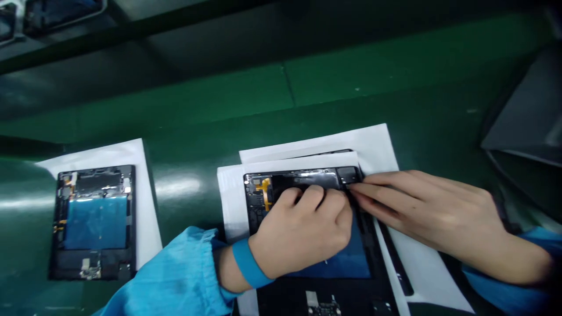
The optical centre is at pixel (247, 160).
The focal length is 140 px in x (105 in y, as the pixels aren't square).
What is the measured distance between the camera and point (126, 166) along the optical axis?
254mm

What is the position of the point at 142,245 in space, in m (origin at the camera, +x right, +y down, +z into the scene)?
(-0.167, 0.181, 0.226)

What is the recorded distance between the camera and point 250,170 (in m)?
0.214

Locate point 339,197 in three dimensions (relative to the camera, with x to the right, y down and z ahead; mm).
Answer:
(98, 51, 149)

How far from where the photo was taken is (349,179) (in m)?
0.192

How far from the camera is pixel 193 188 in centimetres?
23.4

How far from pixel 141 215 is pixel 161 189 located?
0.063m

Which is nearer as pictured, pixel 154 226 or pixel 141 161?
pixel 154 226

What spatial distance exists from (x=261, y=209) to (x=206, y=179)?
10.5 centimetres

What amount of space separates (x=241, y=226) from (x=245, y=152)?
14.3 centimetres

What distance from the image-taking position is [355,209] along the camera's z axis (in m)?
0.185

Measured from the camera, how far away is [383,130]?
0.586ft

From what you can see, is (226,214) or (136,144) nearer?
(226,214)

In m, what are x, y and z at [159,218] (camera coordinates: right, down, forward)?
(-0.143, 0.127, 0.233)

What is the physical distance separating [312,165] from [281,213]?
0.100 metres

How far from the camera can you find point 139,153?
0.253 m

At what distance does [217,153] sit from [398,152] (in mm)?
279

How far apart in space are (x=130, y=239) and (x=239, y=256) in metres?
0.203

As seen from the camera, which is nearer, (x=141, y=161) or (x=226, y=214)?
(x=226, y=214)

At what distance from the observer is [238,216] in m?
0.207

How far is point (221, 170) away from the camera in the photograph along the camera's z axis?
8.87 inches
